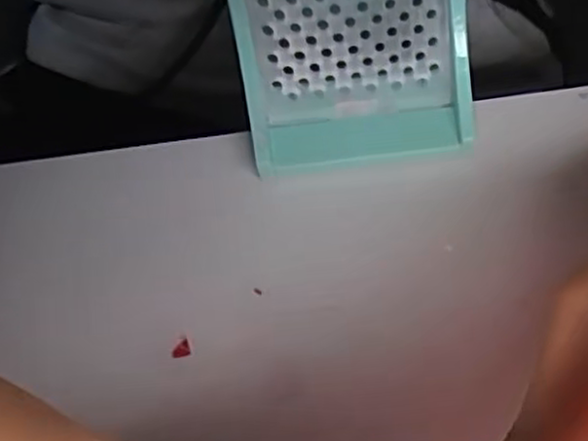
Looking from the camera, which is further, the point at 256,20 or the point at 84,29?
the point at 84,29

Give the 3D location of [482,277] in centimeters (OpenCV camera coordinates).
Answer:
(6.4, 1.9, 22.7)

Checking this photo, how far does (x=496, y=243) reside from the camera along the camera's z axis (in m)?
0.228

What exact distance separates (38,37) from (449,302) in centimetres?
40.6

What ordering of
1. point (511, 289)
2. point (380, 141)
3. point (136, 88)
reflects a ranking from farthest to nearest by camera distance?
point (136, 88)
point (380, 141)
point (511, 289)

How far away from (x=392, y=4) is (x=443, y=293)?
0.320 feet

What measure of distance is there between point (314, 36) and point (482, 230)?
86mm

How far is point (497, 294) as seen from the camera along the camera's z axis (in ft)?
0.732

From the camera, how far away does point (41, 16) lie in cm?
52.5

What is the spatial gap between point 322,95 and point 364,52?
2.1 centimetres

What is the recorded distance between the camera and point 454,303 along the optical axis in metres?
0.229

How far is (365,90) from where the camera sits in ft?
0.789

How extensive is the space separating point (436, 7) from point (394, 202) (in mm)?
67

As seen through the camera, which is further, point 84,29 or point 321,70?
point 84,29

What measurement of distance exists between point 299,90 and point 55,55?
1.061 feet

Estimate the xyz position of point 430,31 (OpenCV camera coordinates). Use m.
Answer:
(0.047, -0.063, 0.231)

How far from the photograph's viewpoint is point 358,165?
24.5 cm

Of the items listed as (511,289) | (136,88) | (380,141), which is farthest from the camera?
(136,88)

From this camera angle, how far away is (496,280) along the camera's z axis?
22.4 cm

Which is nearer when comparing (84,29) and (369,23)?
(369,23)

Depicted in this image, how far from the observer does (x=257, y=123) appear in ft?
0.784

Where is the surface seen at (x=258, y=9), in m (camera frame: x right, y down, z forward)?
(-0.010, -0.067, 0.230)

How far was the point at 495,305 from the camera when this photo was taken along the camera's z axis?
0.223m
